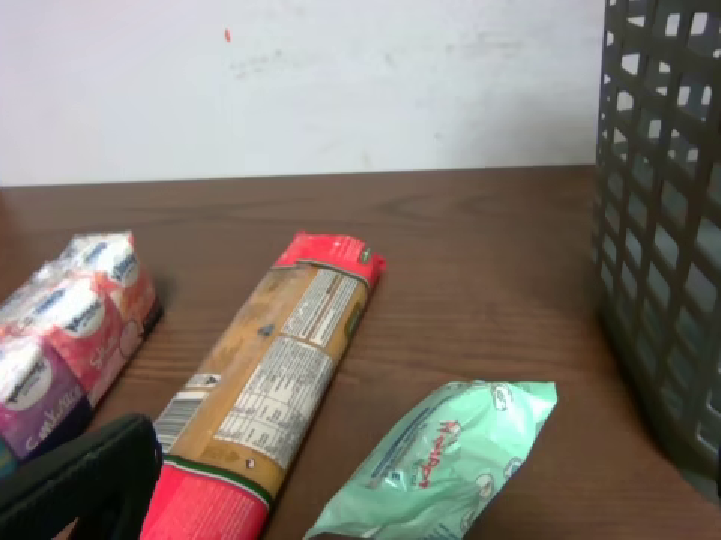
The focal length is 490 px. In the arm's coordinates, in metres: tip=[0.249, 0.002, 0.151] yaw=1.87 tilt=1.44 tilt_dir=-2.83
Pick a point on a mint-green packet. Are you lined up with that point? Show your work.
Mint-green packet: at (451, 452)
Going straight down, the gripper lands: below the picture
Error right in the picture ≈ 0.022 m
Error up in the picture ≈ 0.081 m
Picture right, in the arm's axes = (cos(yaw), sin(yaw)) = (cos(1.87), sin(1.87)) = (-0.295, 0.956)
Picture up, in the arm's axes = (-sin(yaw), cos(yaw)) = (-0.956, -0.295)
Move = error right · picture right + error up · picture up = 0.022 · (-0.295, 0.956) + 0.081 · (-0.956, -0.295) = (-0.084, -0.003) m
Target = tip + move = (0.249, 0.002) + (-0.084, -0.003) = (0.165, -0.001) m
Length of the move = √((-0.084)² + (-0.003)²) = 0.084 m
Lined up (within 0.02 m)? 0.084 ≥ 0.02, so no
